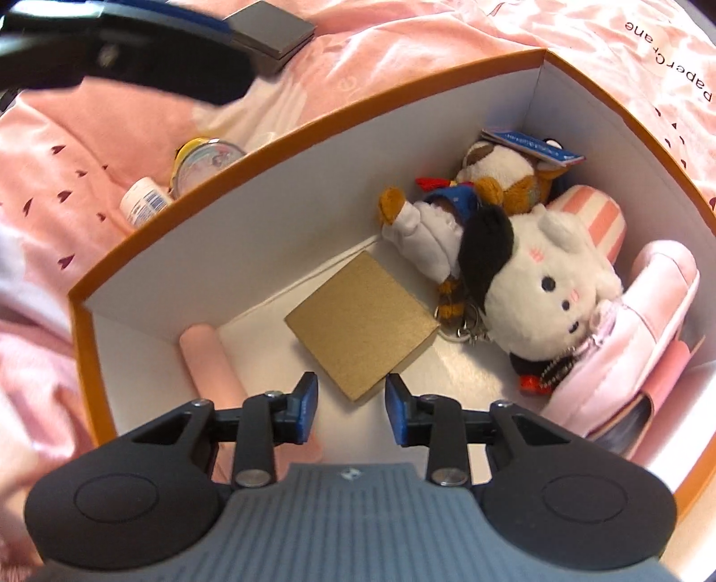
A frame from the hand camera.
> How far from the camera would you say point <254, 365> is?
The camera is separated from point <254, 365> by 21.9 cm.
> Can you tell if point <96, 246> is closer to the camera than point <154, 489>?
nope
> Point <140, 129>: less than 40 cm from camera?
yep
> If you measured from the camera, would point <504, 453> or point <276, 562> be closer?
In the comparison between point <504, 453> and point <276, 562>, the closer to the camera is point <276, 562>.
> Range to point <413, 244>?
Along the camera's viewing axis, point <413, 244> is 18.4 cm out.
